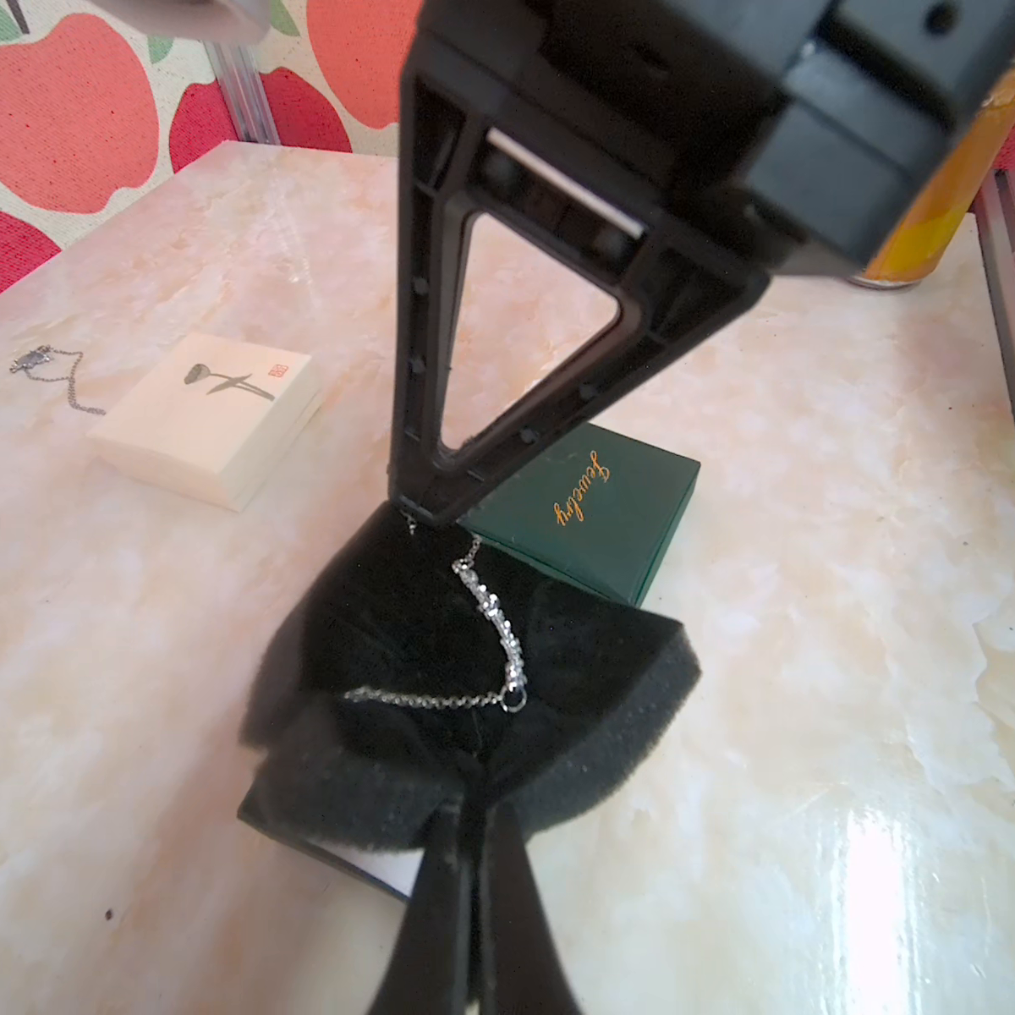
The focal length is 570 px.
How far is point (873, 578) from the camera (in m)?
0.248
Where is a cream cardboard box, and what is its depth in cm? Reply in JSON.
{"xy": [200, 431], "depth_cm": 29.4}
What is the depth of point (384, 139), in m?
0.645
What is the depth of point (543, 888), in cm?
19.1
